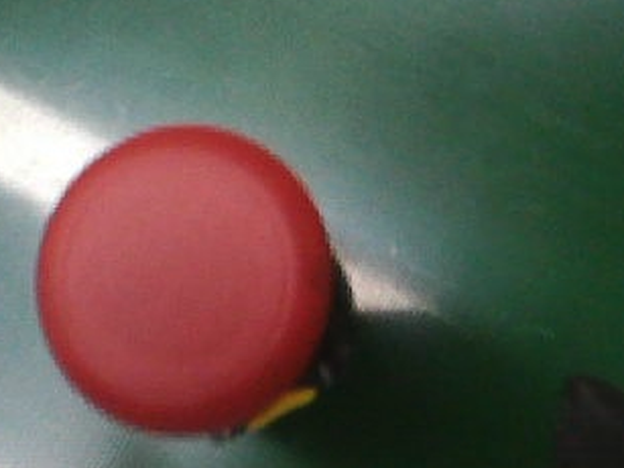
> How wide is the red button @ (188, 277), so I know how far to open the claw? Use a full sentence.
The estimated width of the red button @ (188, 277) is 1.5 inches.
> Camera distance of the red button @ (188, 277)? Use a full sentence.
The camera is separated from the red button @ (188, 277) by 4.7 inches.
